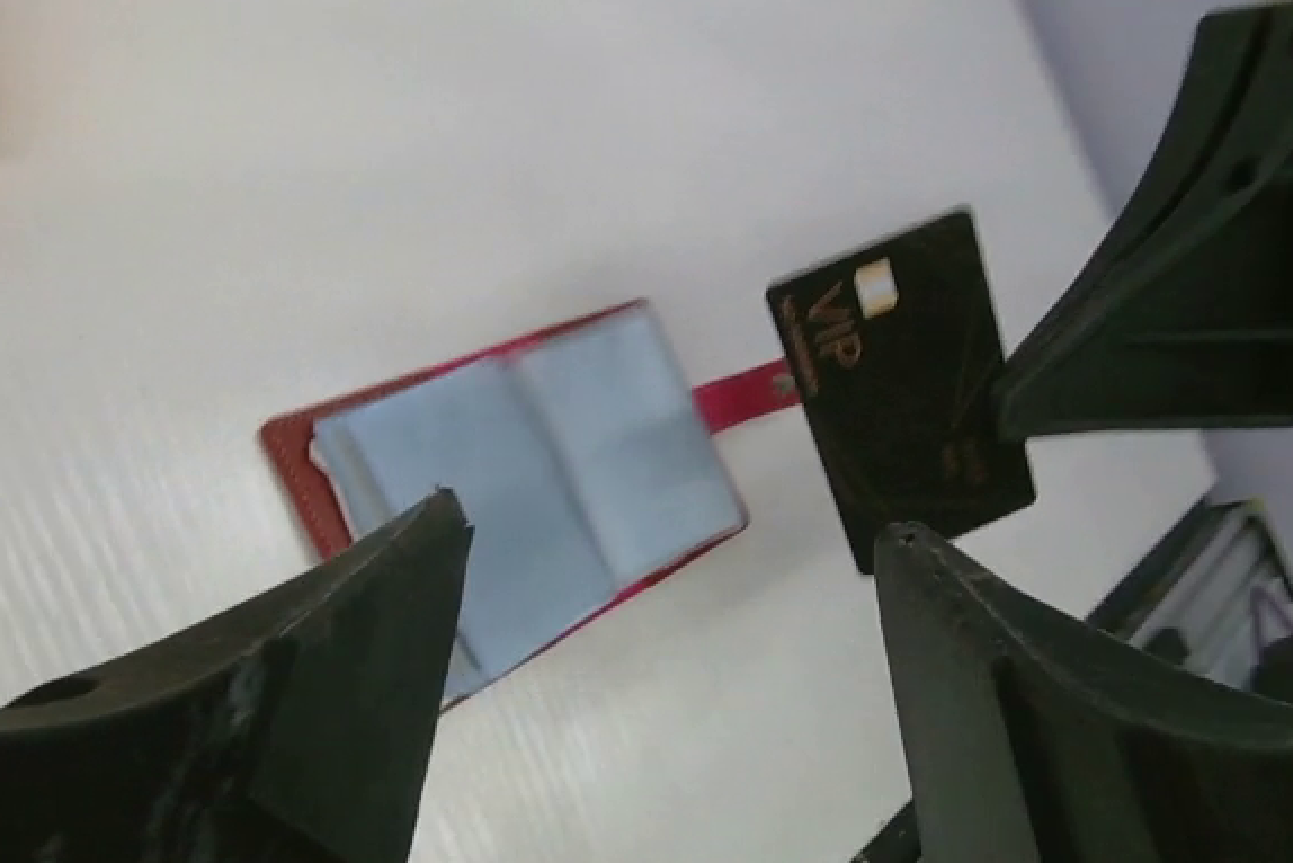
<question>left or right: which way does the black VIP credit card at (886, 325) go to reach the wallet at (566, 433)?</question>
<answer>Left</answer>
<question>What depth direction, closer to the camera or farther from it, takes the wallet at (566, 433) to the black VIP credit card at (886, 325)?</question>
<answer>Closer</answer>
<question>Hey, can you tell me if the black VIP credit card at (886, 325) is wider than 1 inch?</question>
<answer>Yes</answer>
